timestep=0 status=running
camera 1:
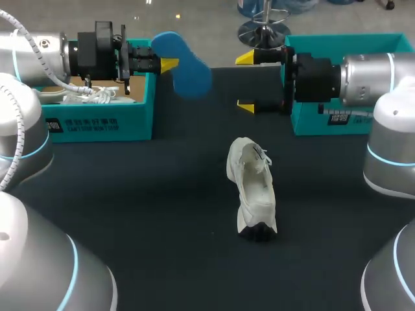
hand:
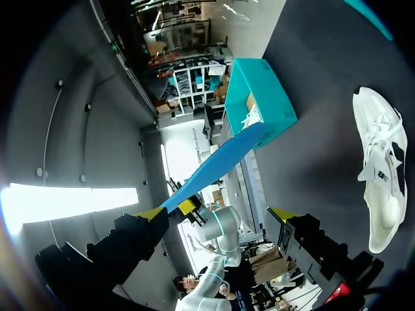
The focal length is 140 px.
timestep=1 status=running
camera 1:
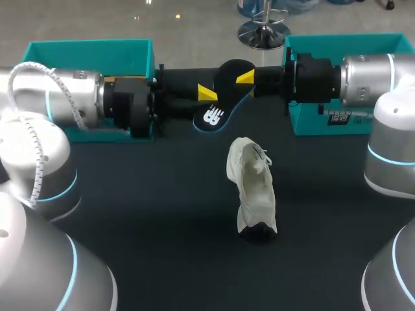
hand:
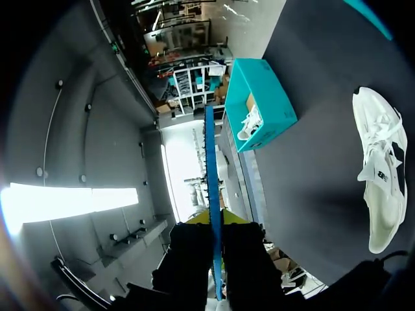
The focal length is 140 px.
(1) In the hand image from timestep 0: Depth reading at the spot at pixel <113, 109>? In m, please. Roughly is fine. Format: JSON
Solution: {"answer_m": 2.9}
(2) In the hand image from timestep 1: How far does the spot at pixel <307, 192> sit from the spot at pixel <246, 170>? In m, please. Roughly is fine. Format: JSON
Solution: {"answer_m": 0.9}
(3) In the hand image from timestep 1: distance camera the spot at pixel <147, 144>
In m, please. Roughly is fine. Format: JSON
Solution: {"answer_m": 4.8}
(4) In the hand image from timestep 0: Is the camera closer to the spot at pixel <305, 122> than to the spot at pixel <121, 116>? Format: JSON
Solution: {"answer": true}
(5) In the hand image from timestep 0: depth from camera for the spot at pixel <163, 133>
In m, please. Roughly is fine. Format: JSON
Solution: {"answer_m": 5.0}
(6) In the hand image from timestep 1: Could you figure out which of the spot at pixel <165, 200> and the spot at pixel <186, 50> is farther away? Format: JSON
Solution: {"answer": "spot at pixel <165, 200>"}
